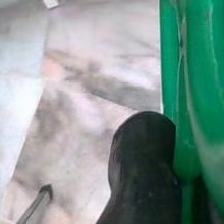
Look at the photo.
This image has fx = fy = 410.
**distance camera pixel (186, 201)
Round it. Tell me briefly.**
The camera sees pixel (186, 201) at a depth of 7 centimetres.

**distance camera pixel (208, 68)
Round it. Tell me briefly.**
The camera sees pixel (208, 68) at a depth of 7 centimetres.

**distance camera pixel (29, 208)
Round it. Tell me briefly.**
The camera sees pixel (29, 208) at a depth of 80 centimetres.

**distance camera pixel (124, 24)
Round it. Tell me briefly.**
The camera sees pixel (124, 24) at a depth of 105 centimetres.

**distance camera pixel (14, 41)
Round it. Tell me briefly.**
The camera sees pixel (14, 41) at a depth of 110 centimetres.

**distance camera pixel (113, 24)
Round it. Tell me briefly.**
The camera sees pixel (113, 24) at a depth of 106 centimetres.

